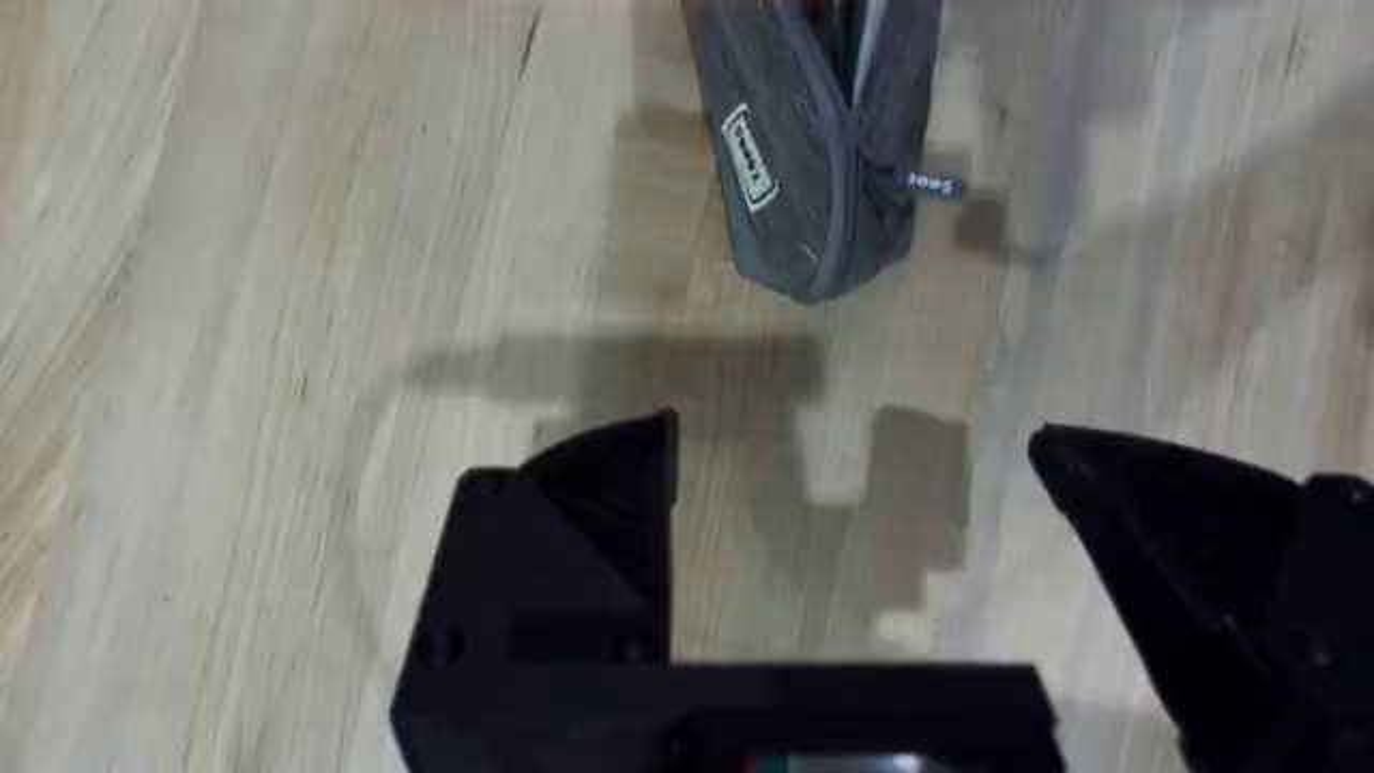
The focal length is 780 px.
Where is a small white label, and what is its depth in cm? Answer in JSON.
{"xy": [752, 170], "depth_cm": 30.4}
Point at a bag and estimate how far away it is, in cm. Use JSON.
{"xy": [812, 65], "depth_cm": 25.5}
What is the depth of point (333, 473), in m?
0.329
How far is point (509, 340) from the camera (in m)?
0.336
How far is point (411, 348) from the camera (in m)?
0.334
